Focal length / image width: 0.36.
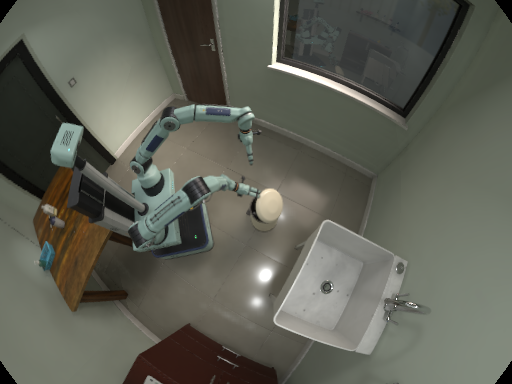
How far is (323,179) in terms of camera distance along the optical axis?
1.914 m

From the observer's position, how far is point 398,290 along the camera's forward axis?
68.1 centimetres

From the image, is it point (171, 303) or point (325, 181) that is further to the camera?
point (325, 181)

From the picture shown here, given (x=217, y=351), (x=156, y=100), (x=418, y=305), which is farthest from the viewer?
(x=156, y=100)

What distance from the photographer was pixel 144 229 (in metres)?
0.726

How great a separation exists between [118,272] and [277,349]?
180.3 cm

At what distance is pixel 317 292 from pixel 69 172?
2.358 m

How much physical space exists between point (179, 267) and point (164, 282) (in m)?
0.232

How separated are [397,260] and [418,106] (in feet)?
3.878

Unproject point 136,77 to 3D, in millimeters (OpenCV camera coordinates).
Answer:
(-1561, -1496, 1729)

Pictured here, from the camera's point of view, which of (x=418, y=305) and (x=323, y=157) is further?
(x=323, y=157)

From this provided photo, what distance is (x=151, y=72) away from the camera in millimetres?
1890

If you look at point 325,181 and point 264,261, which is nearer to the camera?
point 264,261

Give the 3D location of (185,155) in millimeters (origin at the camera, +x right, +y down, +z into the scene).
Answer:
(-842, -436, 2067)

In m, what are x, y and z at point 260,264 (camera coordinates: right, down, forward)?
(0.041, 0.653, 1.576)

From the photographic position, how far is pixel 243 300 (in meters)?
1.442

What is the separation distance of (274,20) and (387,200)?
5.862 feet

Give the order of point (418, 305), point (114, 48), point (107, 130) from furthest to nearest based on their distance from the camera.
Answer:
1. point (107, 130)
2. point (114, 48)
3. point (418, 305)

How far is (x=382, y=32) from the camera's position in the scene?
4.868 ft

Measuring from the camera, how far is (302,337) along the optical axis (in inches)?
50.25

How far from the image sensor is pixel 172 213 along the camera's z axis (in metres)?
0.717

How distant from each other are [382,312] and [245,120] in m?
1.186

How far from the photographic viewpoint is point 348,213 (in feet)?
5.749
